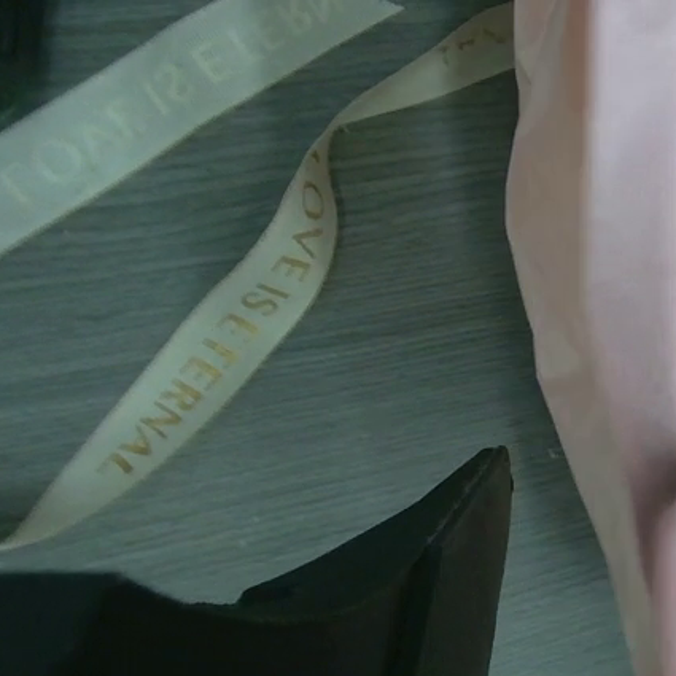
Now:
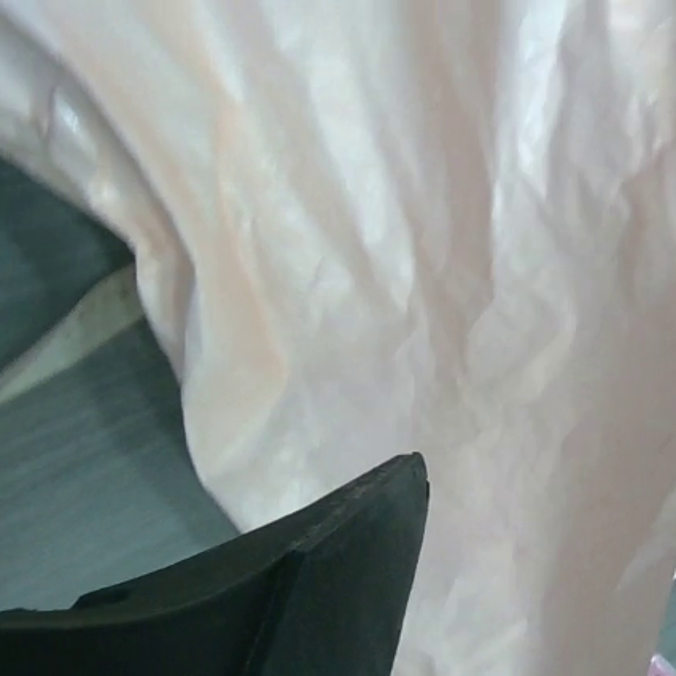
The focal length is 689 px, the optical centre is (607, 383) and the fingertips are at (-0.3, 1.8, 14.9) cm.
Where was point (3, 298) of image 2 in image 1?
[408, 16]
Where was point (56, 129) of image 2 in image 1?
out of view
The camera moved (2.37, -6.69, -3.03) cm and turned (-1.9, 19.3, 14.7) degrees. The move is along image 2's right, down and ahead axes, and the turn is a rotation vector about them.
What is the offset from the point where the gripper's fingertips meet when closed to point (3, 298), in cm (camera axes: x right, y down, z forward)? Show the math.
In image 1: (408, 16)
Lens distortion: small
With the camera's turn undone = (408, 16) rotated by (1.9, -19.3, -14.7) degrees = (-8, 16)
Shift in y = 16 - 298 = -282 px
Pixels from centre = 16 - 383 = -367 px
Depth = (focal length · move down - pixels from centre · move ahead) / shift = (689 · (-6.69) - (-367) · (-3.03)) / (-282) = (-4609.41 - 1112.01) / (-282) = -5721.42 / (-282) = 20.3 cm
Right of the camera ≈ -18.0 cm
Down from the camera ≈ -2.5 cm
From the fingertips = (right, down, depth) - fingertips = (-18.0, -2.5, 20.3) - (-0.3, 1.8, 14.9) = (-17.7, -4.3, 5.4) cm
Between the fingers? no
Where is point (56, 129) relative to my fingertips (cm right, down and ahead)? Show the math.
In image 1: out of view, so can't triangulate
Estimated depth ≈ 17.1 cm
Right of the camera ≈ -13.9 cm
Down from the camera ≈ -6.4 cm
From the fingertips = (right, down, depth) - fingertips = (-13.9, -6.4, 17.1) - (-0.3, 1.8, 14.9) = (-13.6, -8.2, 2.2) cm
Between the fingers? no
